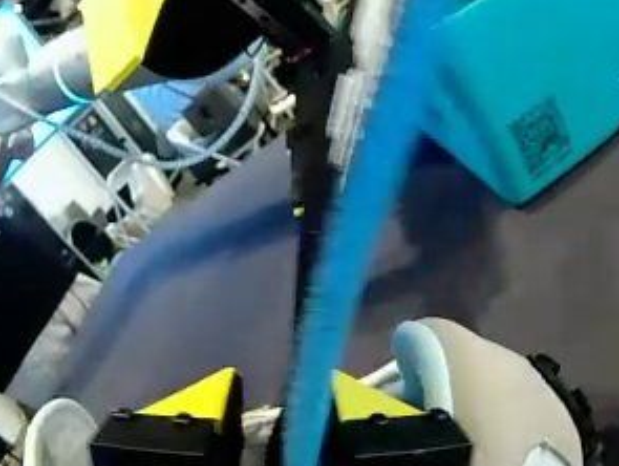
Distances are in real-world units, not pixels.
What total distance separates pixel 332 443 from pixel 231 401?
0.031 m

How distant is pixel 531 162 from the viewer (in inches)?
10.67

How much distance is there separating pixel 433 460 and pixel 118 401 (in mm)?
446

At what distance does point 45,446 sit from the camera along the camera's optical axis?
103mm

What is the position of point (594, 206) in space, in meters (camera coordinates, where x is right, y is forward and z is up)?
(0.184, 0.241, 0.014)

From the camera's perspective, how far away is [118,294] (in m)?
0.722

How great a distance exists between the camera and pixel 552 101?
0.252 meters

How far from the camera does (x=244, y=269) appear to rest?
49.0cm

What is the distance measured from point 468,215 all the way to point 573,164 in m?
0.090

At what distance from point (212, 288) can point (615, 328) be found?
423 mm

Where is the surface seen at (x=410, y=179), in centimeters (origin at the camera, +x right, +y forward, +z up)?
(9.8, 41.8, 5.1)

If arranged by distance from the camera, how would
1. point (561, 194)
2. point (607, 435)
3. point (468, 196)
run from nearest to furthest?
point (607, 435) < point (561, 194) < point (468, 196)

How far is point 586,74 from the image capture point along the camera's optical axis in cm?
24.5

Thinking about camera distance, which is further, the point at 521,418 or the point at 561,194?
the point at 561,194

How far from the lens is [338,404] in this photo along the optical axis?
0.315ft

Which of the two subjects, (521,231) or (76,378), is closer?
(521,231)

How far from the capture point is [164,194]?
4402 mm

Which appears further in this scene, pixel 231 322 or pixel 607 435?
pixel 231 322

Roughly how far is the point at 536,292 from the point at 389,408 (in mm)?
177

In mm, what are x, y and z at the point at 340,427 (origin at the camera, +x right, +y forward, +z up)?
(7, 86, -40)

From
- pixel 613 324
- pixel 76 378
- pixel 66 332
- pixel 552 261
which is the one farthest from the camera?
pixel 66 332

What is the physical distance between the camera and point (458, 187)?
35.7 cm

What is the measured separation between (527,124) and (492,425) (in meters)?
0.231
